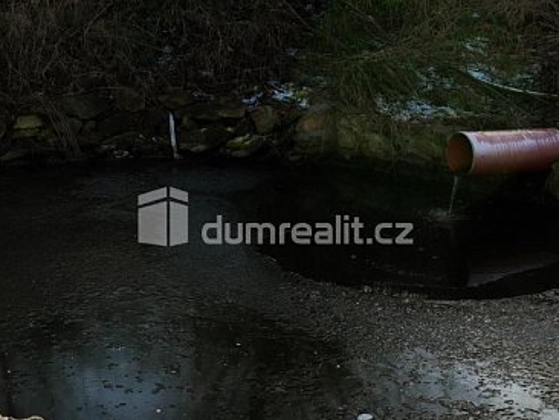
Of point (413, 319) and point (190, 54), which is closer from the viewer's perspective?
point (413, 319)

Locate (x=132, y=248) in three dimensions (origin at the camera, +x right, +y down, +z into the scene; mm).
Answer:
(-1017, 264, 7457)

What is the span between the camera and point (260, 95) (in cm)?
989

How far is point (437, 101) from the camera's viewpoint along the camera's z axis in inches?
363

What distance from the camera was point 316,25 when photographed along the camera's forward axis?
1054 centimetres

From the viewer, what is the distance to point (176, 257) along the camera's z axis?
24.0 feet

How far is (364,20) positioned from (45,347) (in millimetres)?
5477

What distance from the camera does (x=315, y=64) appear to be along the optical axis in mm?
10127

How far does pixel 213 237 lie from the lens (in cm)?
770

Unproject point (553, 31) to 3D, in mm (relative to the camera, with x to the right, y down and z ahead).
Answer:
(2428, -1582, 9595)

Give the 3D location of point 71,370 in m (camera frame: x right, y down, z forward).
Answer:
(-1.10, 0.85, 5.72)

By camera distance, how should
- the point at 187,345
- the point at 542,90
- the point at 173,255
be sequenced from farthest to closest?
the point at 542,90
the point at 173,255
the point at 187,345

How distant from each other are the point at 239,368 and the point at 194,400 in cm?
41

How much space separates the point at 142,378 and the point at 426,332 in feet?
5.48

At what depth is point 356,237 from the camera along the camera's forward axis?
7.74 m

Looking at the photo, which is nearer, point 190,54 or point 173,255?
point 173,255

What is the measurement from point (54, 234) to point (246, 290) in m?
1.74

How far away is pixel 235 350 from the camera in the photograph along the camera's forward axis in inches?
234

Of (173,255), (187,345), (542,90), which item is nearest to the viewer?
(187,345)

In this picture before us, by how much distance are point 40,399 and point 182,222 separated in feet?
8.98

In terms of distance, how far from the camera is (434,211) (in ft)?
27.1

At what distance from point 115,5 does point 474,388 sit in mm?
6458
